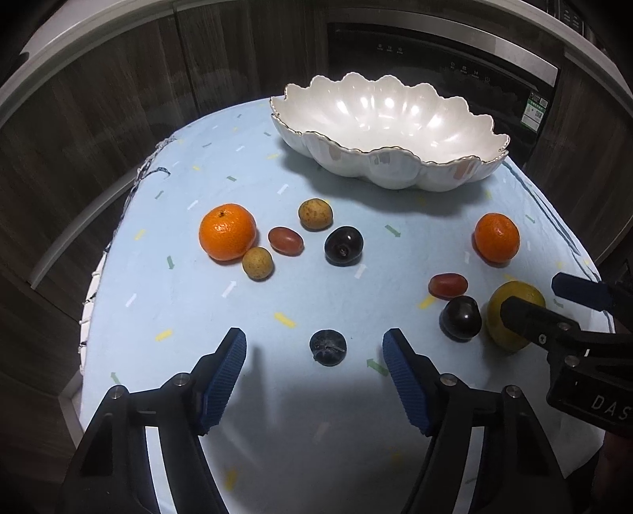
farther object (the spot at pixel (x=498, y=367) | the spot at pixel (x=514, y=233)) ... The spot at pixel (x=514, y=233).
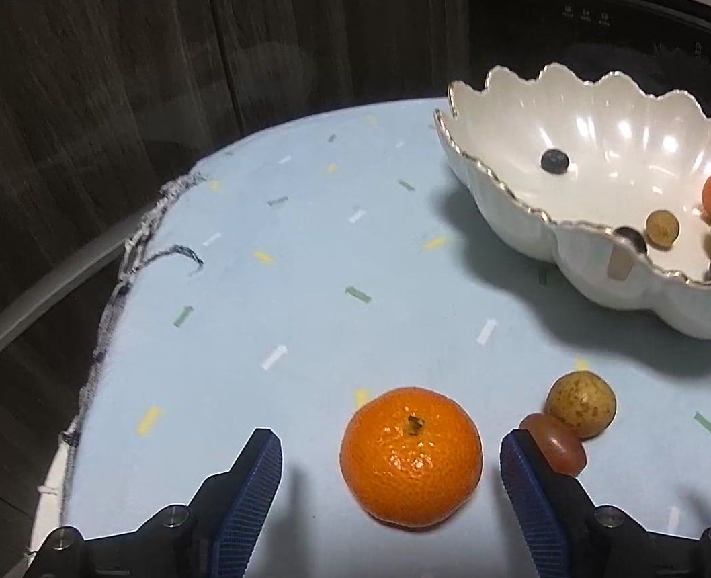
farther object (the spot at pixel (x=203, y=531) | the spot at pixel (x=363, y=67)) ... The spot at pixel (x=363, y=67).
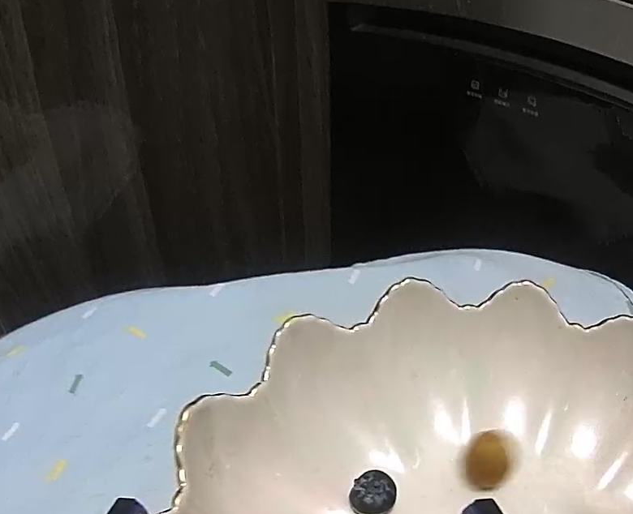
farther object (the spot at pixel (x=570, y=31) | the spot at pixel (x=48, y=405)) ... The spot at pixel (x=570, y=31).
